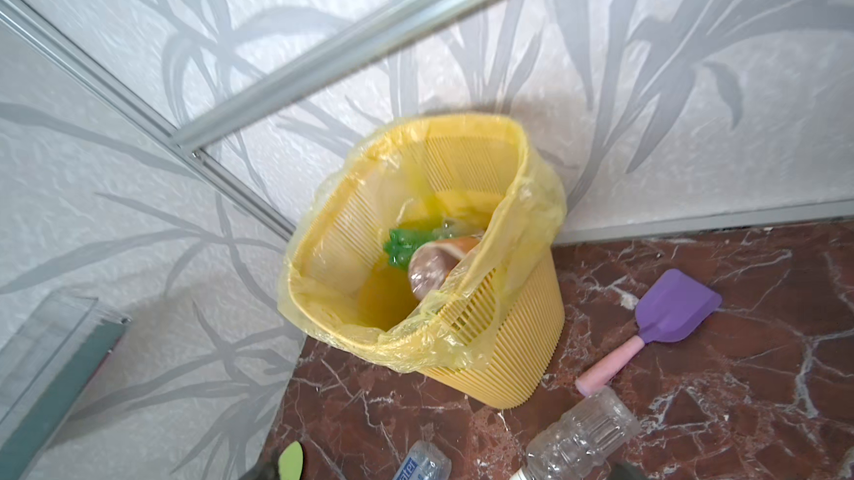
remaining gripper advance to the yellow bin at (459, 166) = 37.1 cm.
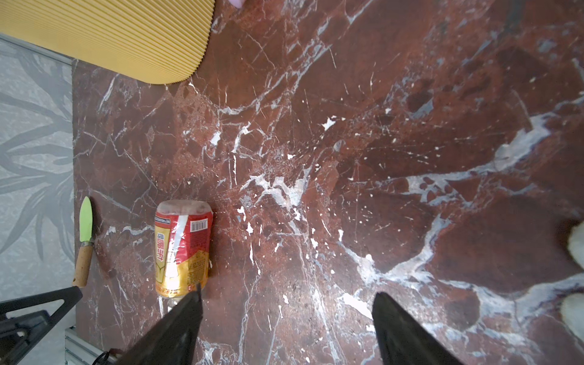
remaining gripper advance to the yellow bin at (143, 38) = 21.9 cm.
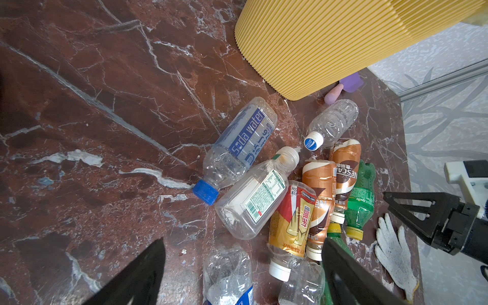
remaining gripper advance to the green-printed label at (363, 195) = 21.7 cm.
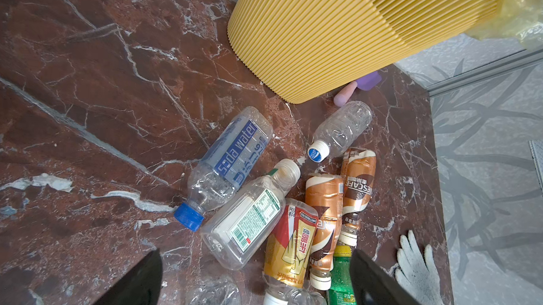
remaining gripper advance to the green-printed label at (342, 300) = 12.4 cm.
